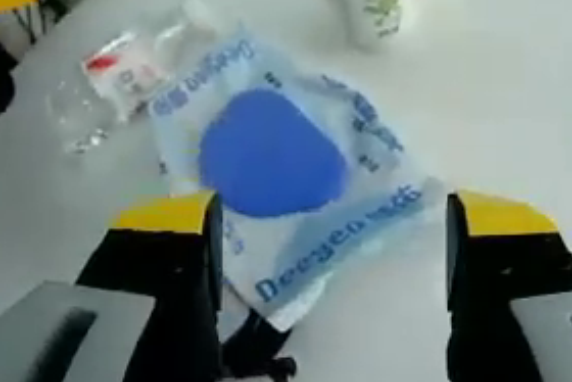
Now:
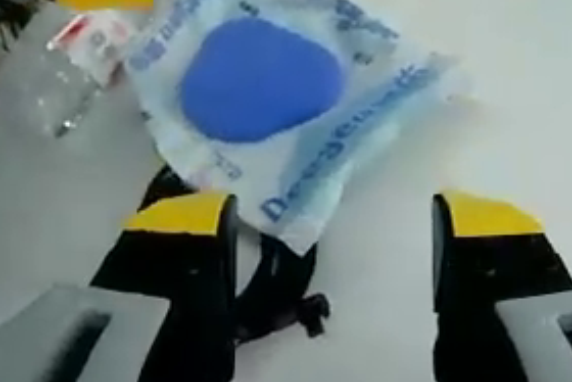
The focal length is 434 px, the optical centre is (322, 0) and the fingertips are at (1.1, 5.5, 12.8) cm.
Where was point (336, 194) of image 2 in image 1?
[321, 289]
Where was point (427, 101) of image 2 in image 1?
[414, 227]
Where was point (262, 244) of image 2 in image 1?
[250, 311]
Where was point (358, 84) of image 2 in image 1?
[360, 188]
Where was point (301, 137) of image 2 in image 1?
[301, 226]
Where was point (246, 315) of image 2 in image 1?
[230, 359]
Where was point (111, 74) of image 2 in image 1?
[134, 112]
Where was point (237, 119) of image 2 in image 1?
[248, 192]
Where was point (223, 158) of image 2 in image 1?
[232, 229]
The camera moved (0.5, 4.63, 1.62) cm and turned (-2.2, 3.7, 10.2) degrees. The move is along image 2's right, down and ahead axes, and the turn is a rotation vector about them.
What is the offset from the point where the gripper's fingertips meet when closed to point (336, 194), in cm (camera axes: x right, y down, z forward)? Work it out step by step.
In image 1: (321, 289)
Lens distortion: too large to triangulate
Depth by eye ≈ 13.7 cm
Right of the camera ≈ 0.5 cm
Down from the camera ≈ 6.6 cm
From the fingertips = (right, down, depth) − fingertips = (0.5, 6.6, 13.7) − (1.1, 5.5, 12.8) = (-0.6, 1.1, 0.9) cm
Would the fingertips close on that exact spot? maybe
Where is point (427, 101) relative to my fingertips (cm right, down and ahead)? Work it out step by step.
In image 1: (414, 227)
Lens distortion: too large to triangulate
Depth by eye ≈ 15.7 cm
Right of the camera ≈ 4.0 cm
Down from the camera ≈ 3.8 cm
From the fingertips = (right, down, depth) − fingertips = (4.0, 3.8, 15.7) − (1.1, 5.5, 12.8) = (2.9, -1.7, 2.9) cm
Would the fingertips close on that exact spot? no
